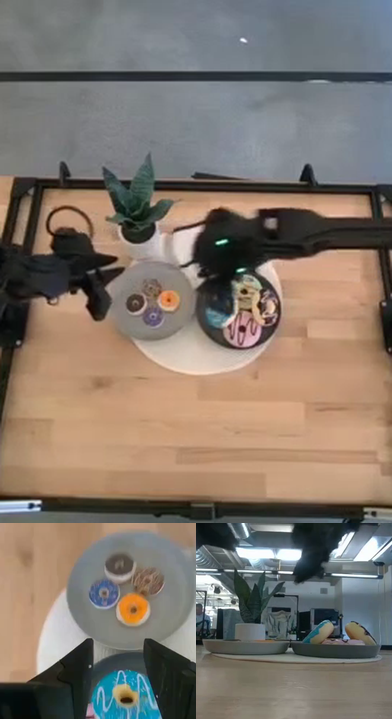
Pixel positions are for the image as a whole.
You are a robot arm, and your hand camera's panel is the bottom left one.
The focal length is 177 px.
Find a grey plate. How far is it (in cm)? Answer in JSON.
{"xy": [171, 604], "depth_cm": 26.0}
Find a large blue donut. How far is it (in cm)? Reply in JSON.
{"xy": [124, 692], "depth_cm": 20.2}
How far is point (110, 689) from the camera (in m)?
0.21
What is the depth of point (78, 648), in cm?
9.2
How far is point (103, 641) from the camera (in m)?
0.25
